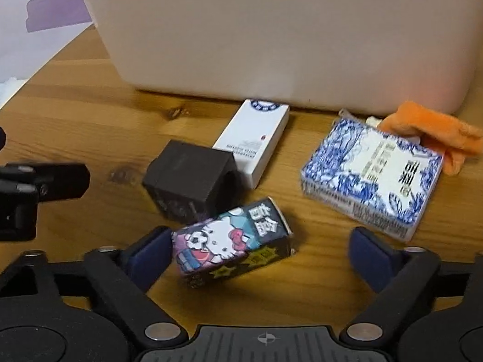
What's the real length of the cartoon-printed box at x=249, y=237, longest dimension?
(A) 0.03 meters (B) 0.05 meters (C) 0.09 meters (D) 0.02 meters
(B) 0.05 meters
